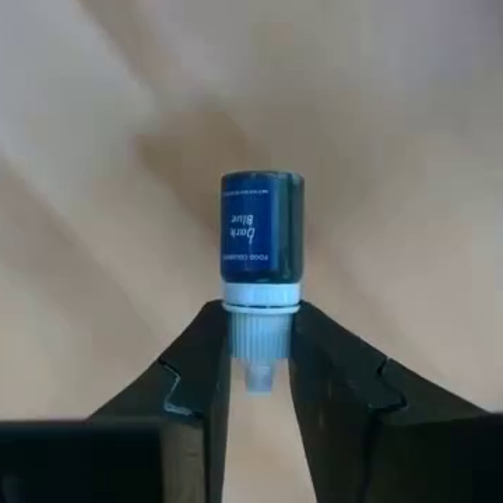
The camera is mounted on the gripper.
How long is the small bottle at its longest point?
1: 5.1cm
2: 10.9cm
1: 5.1cm

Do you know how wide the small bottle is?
1.6cm

